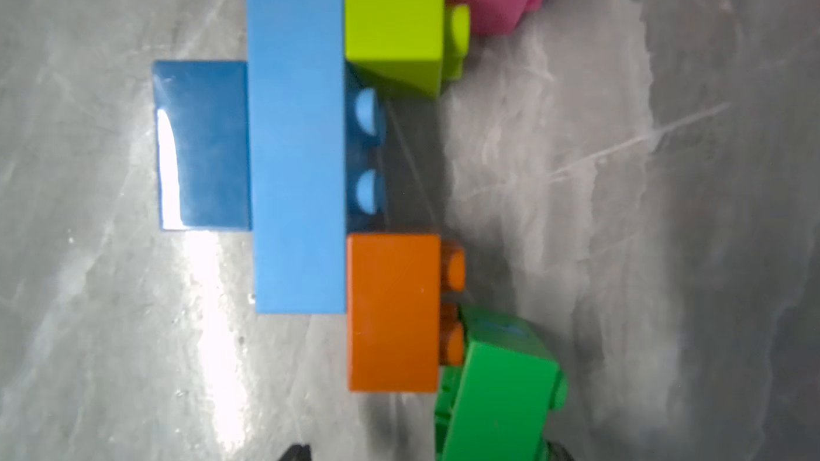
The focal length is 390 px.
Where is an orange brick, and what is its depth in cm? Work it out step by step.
Pixel: (405, 328)
Opposite edges: (406, 234), (406, 391)
Apparent span = 391 - 234 = 157 px
Physical span ≈ 3.1 cm
Distance from the camera = focal length × physical span / apparent span = 390 × 3.1 / 157 = 7.7 cm
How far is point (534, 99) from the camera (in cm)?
10.8
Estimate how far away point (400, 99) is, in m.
0.11
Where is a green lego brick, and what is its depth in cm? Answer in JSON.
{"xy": [498, 396], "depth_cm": 8.1}
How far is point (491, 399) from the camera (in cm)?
8.1
